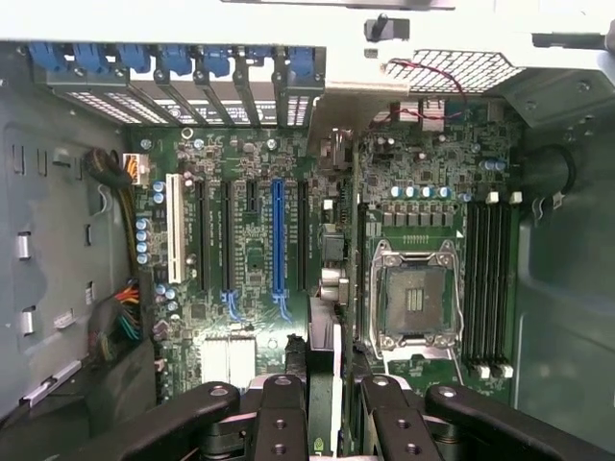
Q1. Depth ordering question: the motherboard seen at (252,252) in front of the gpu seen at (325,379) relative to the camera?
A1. No.

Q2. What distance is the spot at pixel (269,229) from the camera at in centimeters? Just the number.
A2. 31

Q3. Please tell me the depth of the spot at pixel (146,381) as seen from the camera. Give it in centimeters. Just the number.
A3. 28

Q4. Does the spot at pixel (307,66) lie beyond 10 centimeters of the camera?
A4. Yes.

